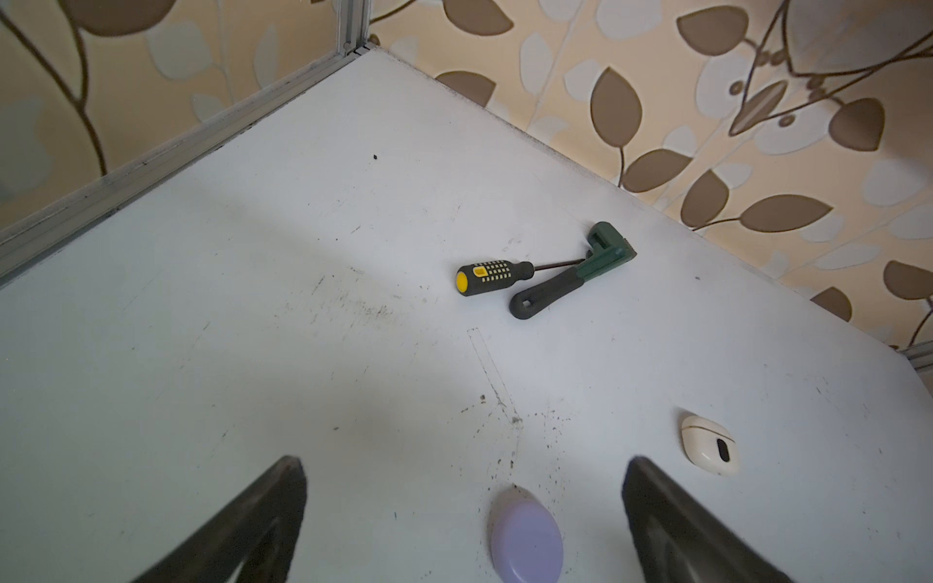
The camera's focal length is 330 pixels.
> I want to know how far the closed lavender case at (x=527, y=535) is from the camera. Answer in millimetres. Leave out the unit.
209
> For a straight-on approach to the closed lavender case at (x=527, y=535), what lateral and vertical repositioning does the gripper need first, in millimetres?
right by 41, then down by 137
> Estimate the left/right move needed to align the gripper with the cream-white case at (x=707, y=443). Answer in millimetres.
right by 229
> What's the forward offset of the cream-white case at (x=707, y=443) from the fingertips along the tool axis, in millimetres? Leave out the unit.
148
